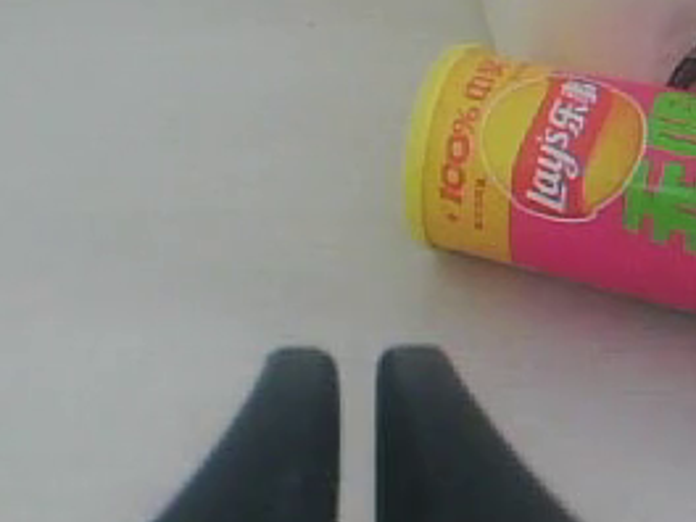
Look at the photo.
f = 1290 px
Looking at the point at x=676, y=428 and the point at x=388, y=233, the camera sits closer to the point at x=676, y=428.
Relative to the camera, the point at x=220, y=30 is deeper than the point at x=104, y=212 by 12 cm.
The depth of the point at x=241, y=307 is 44 cm.
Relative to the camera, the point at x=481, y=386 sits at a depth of 40 cm.
